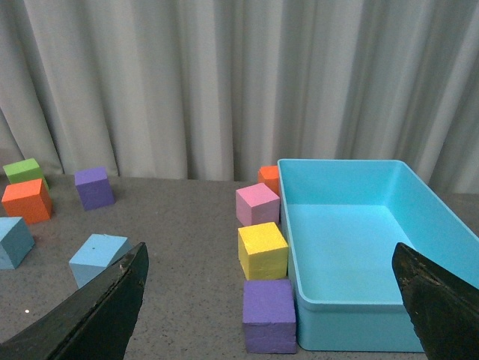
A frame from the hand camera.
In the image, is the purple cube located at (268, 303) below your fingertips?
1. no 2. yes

2.

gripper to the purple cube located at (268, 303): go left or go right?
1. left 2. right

2.

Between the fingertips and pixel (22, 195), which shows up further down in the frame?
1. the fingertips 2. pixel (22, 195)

1.

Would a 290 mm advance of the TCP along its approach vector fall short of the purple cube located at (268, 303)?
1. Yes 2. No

2.

